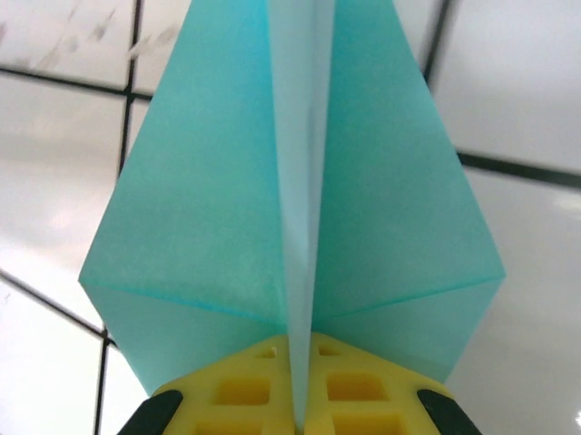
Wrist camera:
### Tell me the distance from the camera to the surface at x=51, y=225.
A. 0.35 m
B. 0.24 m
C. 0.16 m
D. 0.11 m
C

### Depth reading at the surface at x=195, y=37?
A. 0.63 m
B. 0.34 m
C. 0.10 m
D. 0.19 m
C

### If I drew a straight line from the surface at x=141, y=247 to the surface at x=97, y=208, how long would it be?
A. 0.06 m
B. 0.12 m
A

